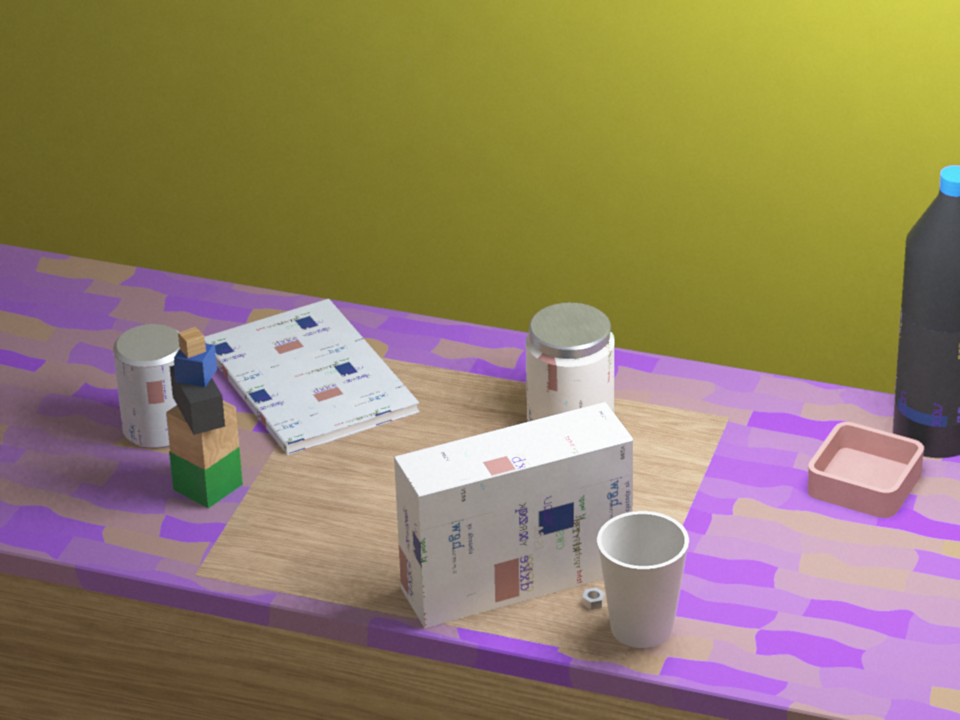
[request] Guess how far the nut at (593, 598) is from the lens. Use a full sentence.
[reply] The nut at (593, 598) lies at roughly 2.82 m from the camera.
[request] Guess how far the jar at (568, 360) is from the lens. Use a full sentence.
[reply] The jar at (568, 360) lies at roughly 2.95 m from the camera.
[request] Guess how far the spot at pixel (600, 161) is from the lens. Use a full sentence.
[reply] The spot at pixel (600, 161) lies at roughly 3.33 m from the camera.
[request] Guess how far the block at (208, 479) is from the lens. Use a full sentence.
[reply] The block at (208, 479) lies at roughly 2.93 m from the camera.
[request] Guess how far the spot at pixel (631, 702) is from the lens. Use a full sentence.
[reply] The spot at pixel (631, 702) lies at roughly 3.66 m from the camera.
